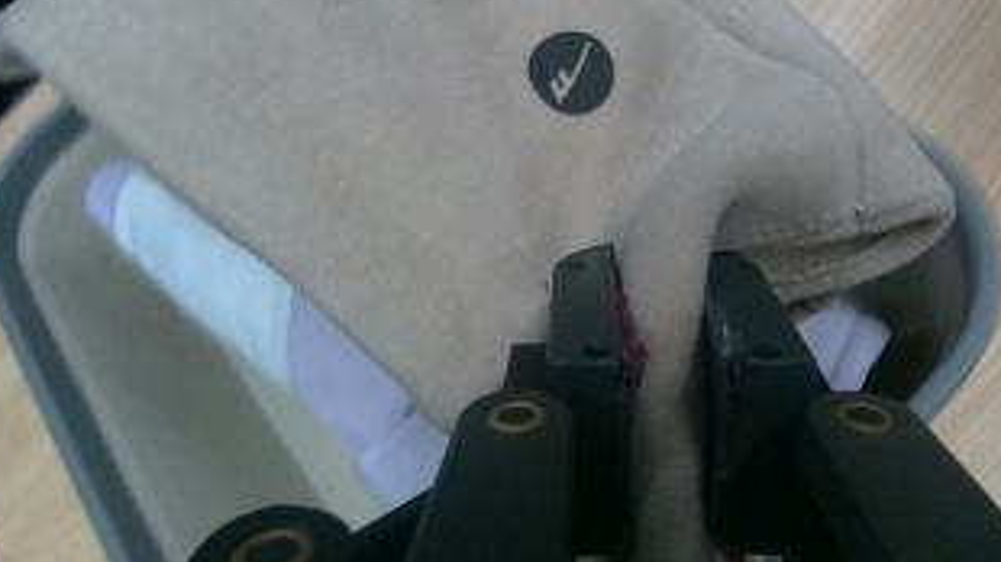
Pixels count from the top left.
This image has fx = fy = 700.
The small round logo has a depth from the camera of thirteen centimetres.
